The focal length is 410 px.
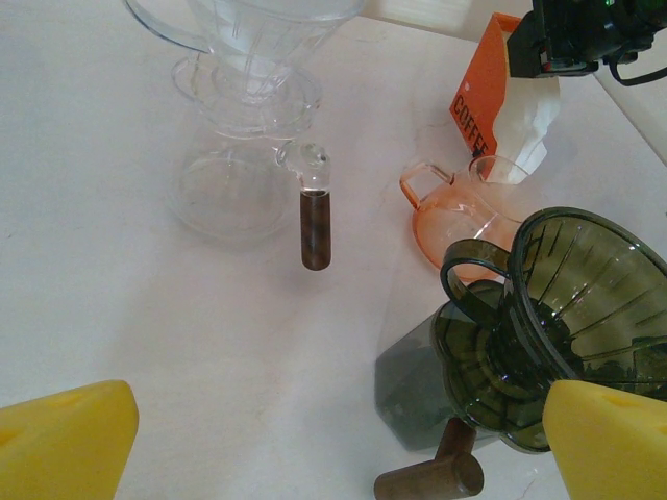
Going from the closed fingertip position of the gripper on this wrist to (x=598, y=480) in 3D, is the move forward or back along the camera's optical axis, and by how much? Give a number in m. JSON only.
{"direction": "back", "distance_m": 0.017}

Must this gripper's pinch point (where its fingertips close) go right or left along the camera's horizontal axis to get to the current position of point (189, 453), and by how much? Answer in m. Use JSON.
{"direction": "left", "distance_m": 0.088}

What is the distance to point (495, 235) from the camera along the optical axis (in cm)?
33.9

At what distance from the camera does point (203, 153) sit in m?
0.371

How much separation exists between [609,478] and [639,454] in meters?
0.011

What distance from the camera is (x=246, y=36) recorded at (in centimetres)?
20.5

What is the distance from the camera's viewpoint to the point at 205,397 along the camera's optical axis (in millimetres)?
263

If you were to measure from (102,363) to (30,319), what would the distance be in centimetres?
5.3

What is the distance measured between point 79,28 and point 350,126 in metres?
0.291

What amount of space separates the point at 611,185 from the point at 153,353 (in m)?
0.617

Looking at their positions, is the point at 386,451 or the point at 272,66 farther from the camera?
the point at 386,451

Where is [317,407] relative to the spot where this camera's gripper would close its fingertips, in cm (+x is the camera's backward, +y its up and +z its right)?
(-18.9, -7.4, -1.3)

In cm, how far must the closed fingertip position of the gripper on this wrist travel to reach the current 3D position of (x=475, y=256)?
11.0

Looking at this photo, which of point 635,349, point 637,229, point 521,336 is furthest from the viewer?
point 637,229

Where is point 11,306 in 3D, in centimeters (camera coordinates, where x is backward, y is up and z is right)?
(-25.5, -3.6, -20.2)

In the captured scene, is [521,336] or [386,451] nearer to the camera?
[521,336]

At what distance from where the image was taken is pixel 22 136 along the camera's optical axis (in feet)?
1.055

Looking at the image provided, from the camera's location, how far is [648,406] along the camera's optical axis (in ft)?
0.247

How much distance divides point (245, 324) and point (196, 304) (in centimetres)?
3.8

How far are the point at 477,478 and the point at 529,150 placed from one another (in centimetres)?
38.1

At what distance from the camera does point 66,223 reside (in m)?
0.295

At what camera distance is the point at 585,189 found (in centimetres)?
54.7

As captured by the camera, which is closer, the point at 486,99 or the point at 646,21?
the point at 646,21

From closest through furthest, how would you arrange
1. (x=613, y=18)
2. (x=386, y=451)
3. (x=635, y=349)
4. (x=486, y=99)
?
(x=635, y=349) → (x=386, y=451) → (x=613, y=18) → (x=486, y=99)

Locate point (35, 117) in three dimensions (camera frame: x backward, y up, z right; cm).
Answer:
(-33.5, 11.0, -24.7)

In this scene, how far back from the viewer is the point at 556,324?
0.756ft

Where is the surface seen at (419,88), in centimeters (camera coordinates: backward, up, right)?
(-55.1, 21.8, 11.5)
